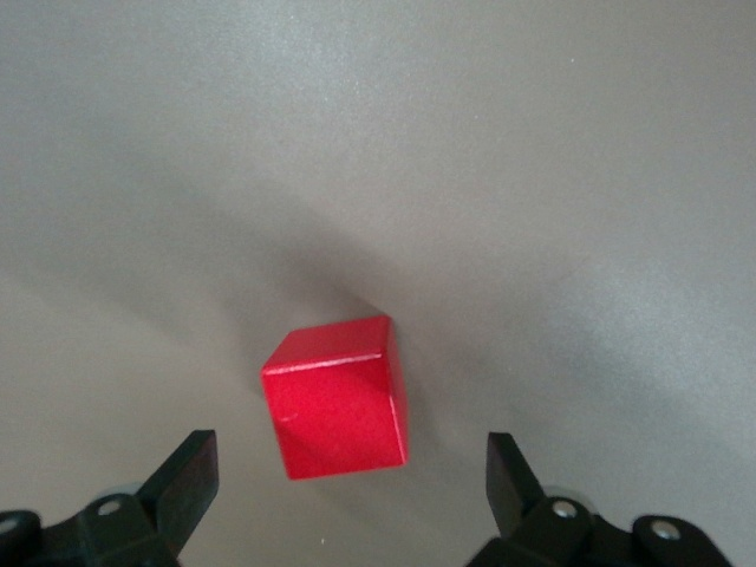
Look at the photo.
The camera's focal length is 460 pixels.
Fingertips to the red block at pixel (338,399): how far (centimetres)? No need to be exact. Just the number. 2
